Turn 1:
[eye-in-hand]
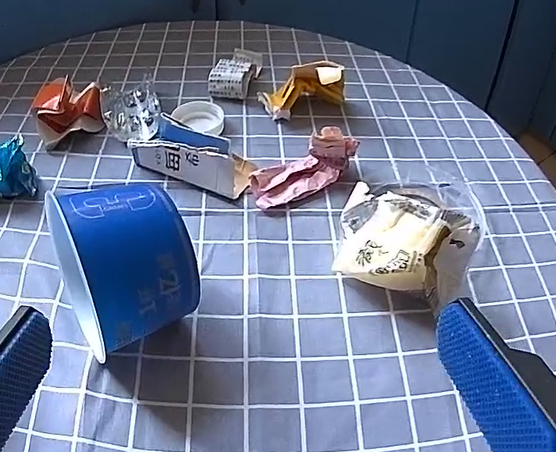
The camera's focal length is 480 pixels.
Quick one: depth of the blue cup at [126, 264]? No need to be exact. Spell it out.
Nineteen centimetres
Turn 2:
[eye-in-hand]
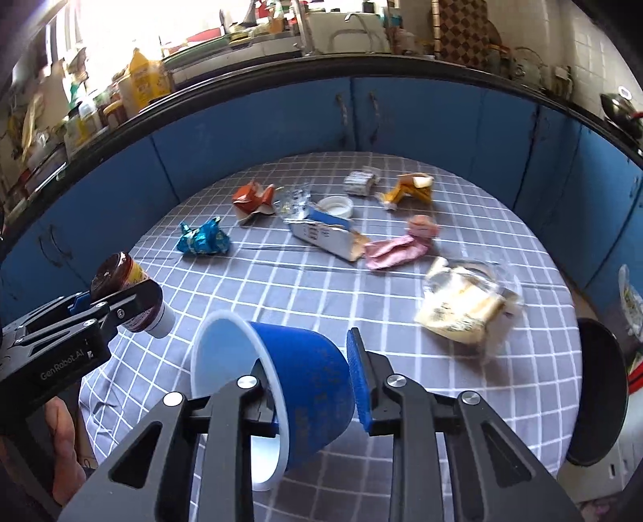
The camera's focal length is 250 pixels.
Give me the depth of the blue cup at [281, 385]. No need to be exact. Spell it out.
Seven centimetres
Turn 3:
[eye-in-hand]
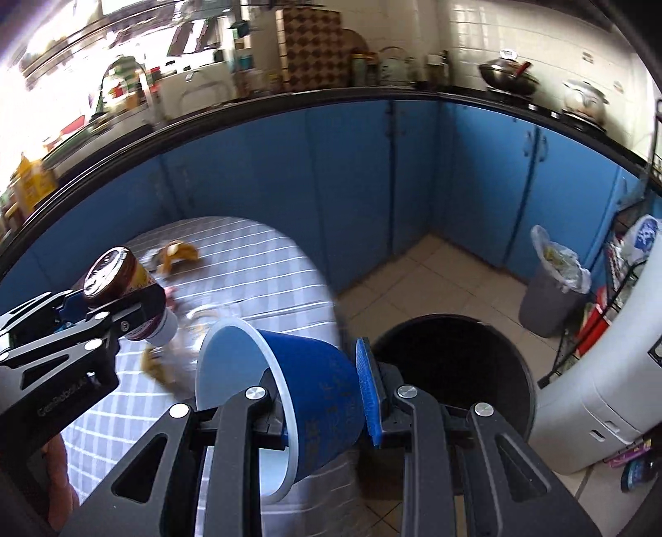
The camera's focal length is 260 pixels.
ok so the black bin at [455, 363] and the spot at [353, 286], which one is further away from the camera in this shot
The spot at [353, 286]
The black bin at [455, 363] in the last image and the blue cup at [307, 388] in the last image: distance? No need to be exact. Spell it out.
Thirty-four centimetres
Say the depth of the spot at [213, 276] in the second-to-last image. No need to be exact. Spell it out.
Twenty-four centimetres
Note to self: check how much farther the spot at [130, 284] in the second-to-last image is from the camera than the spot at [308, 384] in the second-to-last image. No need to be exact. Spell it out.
Four centimetres
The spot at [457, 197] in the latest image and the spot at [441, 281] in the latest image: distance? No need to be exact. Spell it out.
Forty-two centimetres
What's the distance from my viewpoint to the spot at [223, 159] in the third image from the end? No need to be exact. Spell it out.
Twenty-nine centimetres
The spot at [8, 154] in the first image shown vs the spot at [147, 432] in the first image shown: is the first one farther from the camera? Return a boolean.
True
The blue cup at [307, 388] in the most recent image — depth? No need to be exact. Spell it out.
Eight centimetres
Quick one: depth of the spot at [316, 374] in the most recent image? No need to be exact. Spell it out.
Nine centimetres
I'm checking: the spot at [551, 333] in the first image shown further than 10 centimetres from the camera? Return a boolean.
True
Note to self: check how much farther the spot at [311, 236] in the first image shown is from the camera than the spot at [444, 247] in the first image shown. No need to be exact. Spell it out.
Seven centimetres
